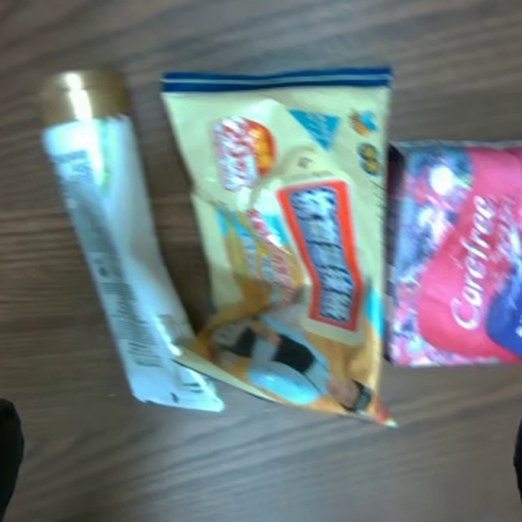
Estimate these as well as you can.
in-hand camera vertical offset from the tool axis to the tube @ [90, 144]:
up: 0.020 m
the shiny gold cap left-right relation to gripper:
left
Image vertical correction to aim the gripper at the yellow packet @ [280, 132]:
up
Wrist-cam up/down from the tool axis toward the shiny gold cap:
up
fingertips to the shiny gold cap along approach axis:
0.184 m
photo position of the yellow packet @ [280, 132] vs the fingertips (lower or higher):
higher
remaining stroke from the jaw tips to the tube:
0.173 m
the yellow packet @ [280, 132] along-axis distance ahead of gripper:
0.191 m
